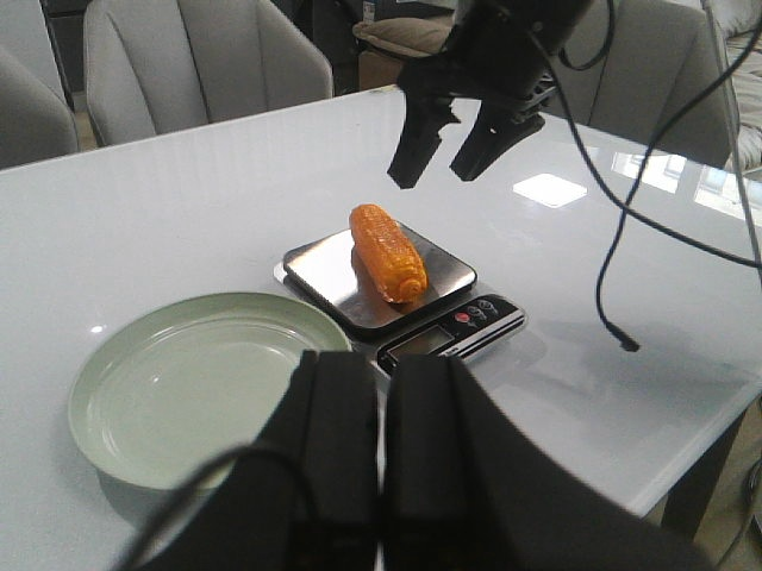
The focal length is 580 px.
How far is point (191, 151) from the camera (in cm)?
82.9
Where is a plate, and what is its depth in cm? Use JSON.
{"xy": [179, 381], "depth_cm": 44.1}
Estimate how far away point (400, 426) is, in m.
0.09
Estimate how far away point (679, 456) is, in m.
0.41
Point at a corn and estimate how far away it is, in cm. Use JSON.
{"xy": [387, 252], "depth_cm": 47.6}
